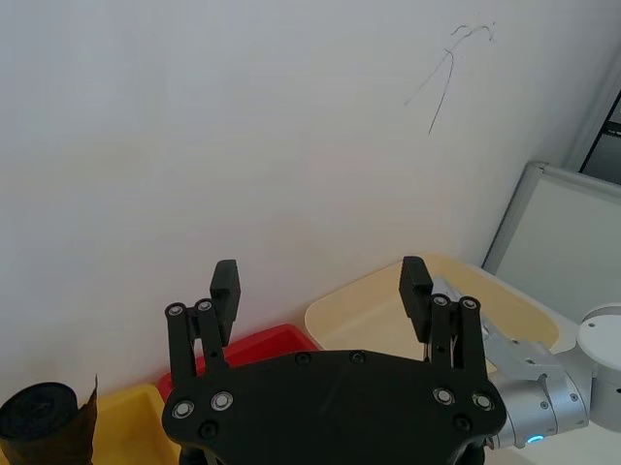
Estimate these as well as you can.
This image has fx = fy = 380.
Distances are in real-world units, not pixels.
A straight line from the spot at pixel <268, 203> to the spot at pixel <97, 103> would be 0.191 m long.
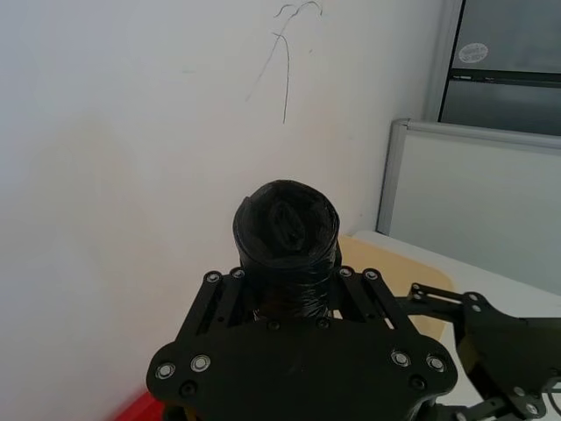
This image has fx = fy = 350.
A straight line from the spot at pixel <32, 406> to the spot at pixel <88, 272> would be 0.124 m long.
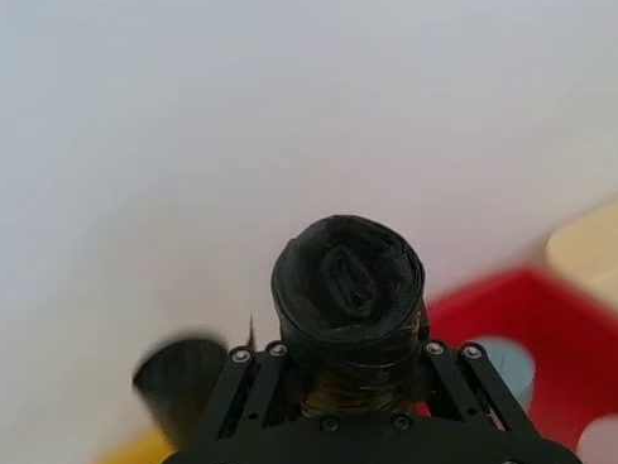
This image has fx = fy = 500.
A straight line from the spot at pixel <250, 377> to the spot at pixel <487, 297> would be 0.285 m long.
